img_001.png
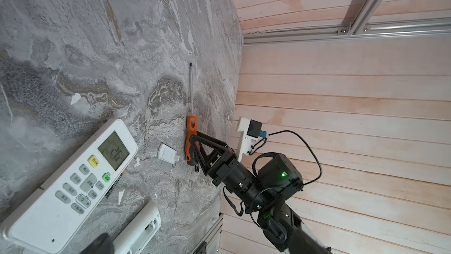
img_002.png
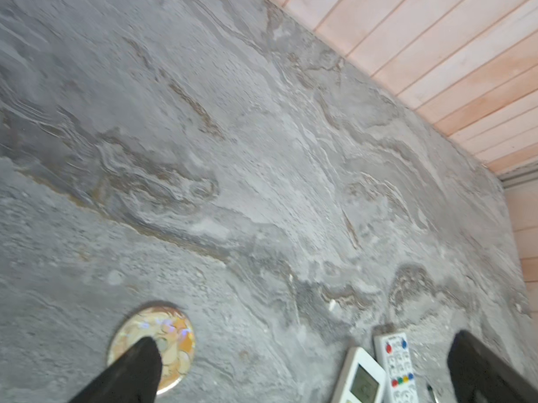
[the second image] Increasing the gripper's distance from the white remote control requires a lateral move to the left.
